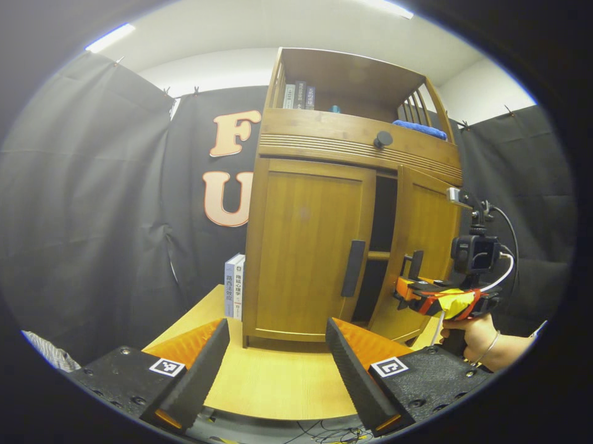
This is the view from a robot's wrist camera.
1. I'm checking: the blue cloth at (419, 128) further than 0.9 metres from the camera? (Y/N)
N
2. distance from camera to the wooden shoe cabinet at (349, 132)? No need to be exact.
Approximately 0.41 metres
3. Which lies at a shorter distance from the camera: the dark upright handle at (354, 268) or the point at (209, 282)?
The dark upright handle at (354, 268)
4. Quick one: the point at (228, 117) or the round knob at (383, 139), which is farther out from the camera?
The point at (228, 117)
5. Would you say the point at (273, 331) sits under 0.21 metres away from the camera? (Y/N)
N
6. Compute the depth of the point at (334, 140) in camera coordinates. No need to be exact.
Approximately 0.41 metres
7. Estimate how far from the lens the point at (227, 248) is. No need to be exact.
Approximately 1.02 metres
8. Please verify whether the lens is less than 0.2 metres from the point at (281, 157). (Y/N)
N
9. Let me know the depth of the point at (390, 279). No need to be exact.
Approximately 0.35 metres
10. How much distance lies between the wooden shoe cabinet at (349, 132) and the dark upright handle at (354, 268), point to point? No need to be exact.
Approximately 0.35 metres
